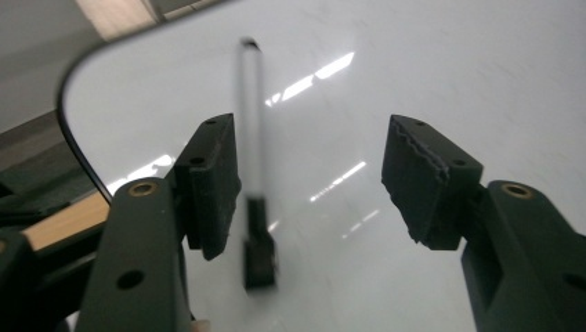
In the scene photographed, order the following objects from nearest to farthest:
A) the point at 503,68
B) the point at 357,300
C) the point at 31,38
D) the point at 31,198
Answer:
1. the point at 357,300
2. the point at 503,68
3. the point at 31,38
4. the point at 31,198

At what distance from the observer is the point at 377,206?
17.5 cm

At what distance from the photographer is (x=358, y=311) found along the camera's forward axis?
0.168 metres

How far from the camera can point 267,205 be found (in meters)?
0.153

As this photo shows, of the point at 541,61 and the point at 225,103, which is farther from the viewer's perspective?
the point at 541,61

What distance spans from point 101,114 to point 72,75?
20 millimetres

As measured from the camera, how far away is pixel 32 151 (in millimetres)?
1075

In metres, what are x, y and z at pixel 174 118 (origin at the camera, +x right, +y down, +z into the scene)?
(-0.055, -0.022, 0.140)

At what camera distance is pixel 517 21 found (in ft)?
0.719

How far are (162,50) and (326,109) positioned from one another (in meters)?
0.087

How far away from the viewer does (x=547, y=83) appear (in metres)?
0.228

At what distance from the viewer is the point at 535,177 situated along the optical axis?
0.721ft

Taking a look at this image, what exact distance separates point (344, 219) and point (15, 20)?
46.05 inches

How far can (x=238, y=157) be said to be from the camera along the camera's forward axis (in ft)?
0.491

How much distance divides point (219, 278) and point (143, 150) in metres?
0.070

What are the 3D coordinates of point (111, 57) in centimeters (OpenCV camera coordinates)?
(-8.1, -4.8, 13.3)

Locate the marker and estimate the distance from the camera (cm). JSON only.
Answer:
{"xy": [253, 166], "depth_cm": 15.2}

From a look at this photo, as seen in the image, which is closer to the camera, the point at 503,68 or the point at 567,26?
the point at 503,68
